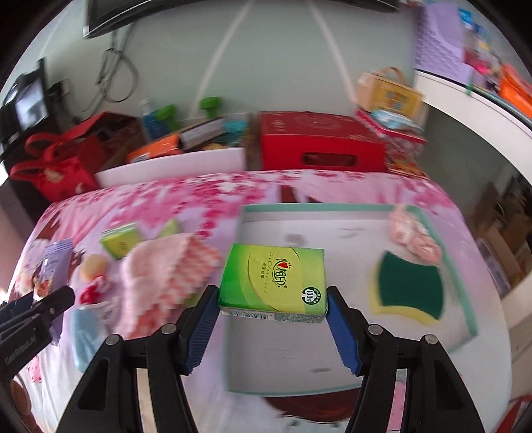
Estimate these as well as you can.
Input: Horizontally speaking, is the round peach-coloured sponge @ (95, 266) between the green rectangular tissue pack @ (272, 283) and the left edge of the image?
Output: yes
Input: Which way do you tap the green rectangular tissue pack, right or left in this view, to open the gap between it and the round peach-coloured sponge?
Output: right
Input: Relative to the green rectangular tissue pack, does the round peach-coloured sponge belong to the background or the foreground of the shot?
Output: the background
